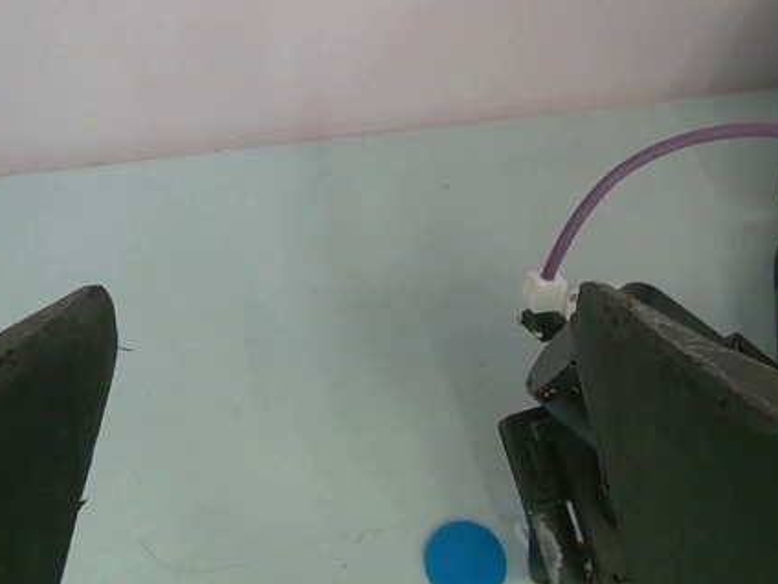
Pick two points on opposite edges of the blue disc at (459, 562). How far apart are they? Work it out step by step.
Physical size ≈ 5.0 cm
Opposite edges: (424, 562), (505, 562)
Size in pixels = 505 − 424 = 81 px
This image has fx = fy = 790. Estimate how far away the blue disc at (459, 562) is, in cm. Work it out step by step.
Distance from the camera = focal length × physical size ÷ size in pixels = 790 × 5.0 ÷ 81 = 48.8 cm
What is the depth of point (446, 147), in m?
0.761
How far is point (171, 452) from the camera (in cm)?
54.1
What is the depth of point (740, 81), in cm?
81.8
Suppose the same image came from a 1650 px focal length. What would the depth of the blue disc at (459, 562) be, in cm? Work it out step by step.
Distance from the camera = focal length × physical size ÷ size in pixels = 1650 × 5.0 ÷ 81 = 101.9 cm
